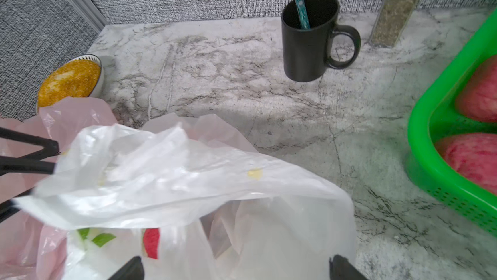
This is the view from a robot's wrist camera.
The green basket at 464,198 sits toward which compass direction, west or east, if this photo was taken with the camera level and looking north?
East.
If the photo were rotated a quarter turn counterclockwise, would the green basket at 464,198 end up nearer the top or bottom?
Top.
